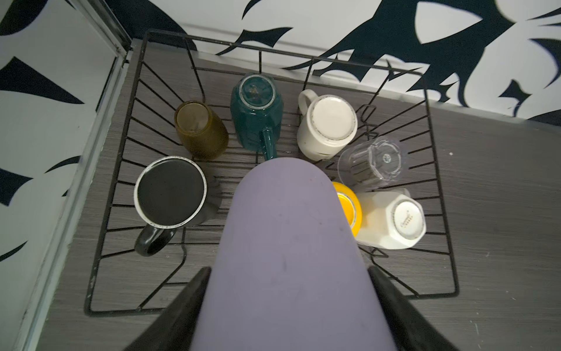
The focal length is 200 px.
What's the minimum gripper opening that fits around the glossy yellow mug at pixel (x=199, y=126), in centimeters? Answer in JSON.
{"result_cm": 6.2}

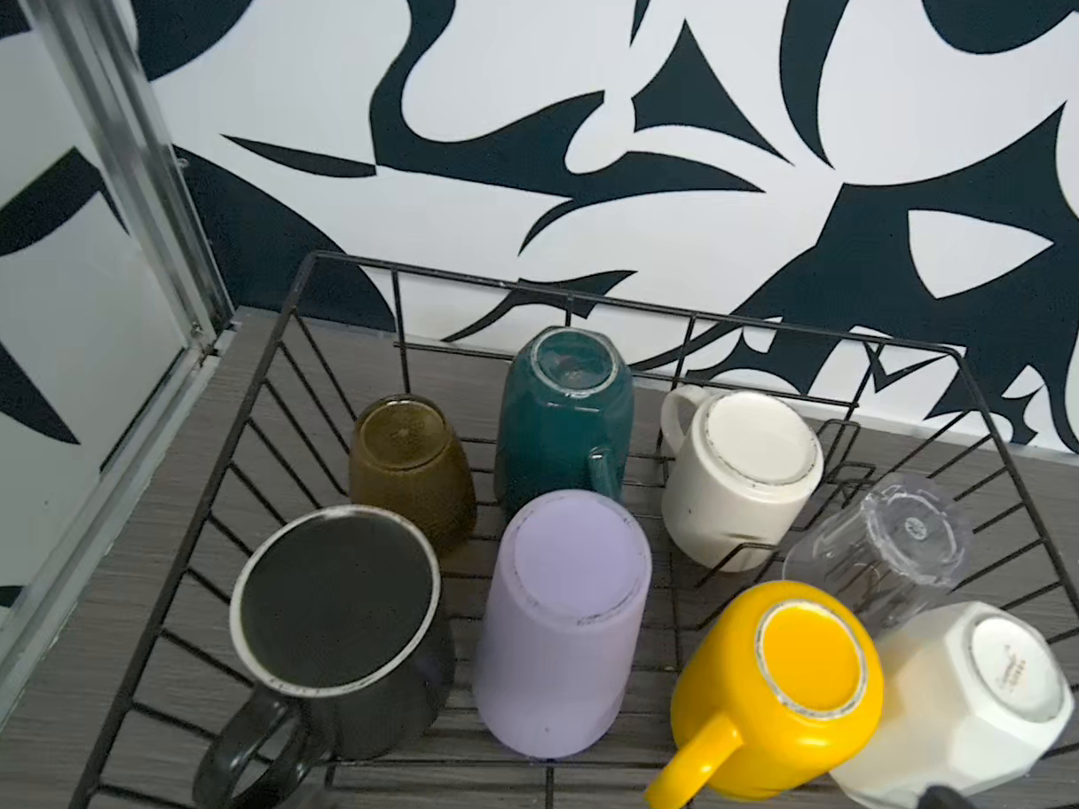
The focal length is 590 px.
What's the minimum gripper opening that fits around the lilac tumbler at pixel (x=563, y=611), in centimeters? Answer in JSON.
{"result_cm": 6.2}

